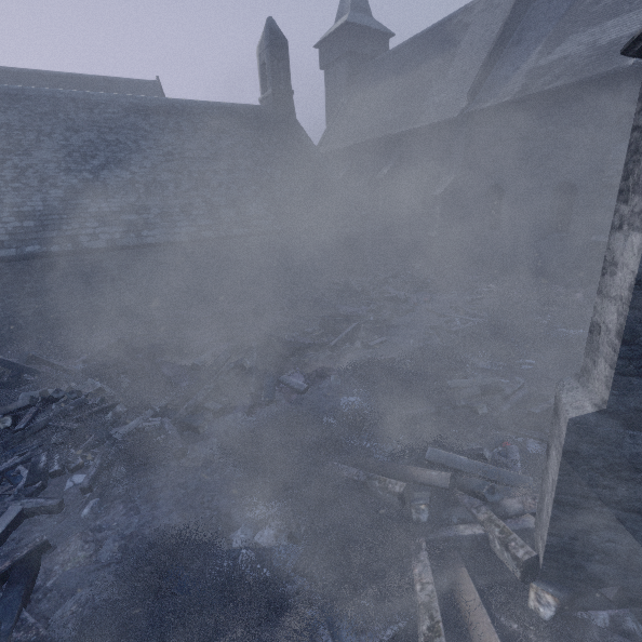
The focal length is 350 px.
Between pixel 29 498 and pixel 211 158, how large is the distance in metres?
14.9

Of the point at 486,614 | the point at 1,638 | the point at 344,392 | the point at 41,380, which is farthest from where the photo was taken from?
the point at 41,380

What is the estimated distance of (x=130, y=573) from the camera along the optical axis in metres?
3.92

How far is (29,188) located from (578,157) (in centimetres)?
1954

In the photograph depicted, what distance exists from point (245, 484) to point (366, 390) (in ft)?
10.3

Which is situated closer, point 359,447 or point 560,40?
point 359,447

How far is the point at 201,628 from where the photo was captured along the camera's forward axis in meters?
3.06

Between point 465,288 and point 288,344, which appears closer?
point 288,344

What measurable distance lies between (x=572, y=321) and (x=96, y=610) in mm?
11887

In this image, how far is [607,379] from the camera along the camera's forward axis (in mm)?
2500

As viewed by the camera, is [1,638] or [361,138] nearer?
[1,638]

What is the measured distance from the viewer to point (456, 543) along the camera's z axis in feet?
12.3

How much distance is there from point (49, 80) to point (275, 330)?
27354mm

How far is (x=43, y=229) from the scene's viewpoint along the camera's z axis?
454 inches

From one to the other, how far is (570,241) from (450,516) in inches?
528

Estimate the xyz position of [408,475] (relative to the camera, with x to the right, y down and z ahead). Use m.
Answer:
(1.15, 2.05, 4.54)

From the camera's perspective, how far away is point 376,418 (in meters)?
6.23

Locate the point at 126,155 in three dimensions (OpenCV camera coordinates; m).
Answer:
(-8.00, -6.83, 14.41)

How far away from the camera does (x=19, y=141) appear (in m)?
13.2

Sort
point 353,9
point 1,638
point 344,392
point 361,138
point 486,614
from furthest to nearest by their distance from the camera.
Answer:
point 353,9 > point 361,138 > point 344,392 > point 1,638 > point 486,614

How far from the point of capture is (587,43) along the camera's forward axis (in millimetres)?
12440

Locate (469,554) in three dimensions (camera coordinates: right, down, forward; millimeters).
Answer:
(1612, 2541, 3703)

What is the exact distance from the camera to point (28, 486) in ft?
16.8
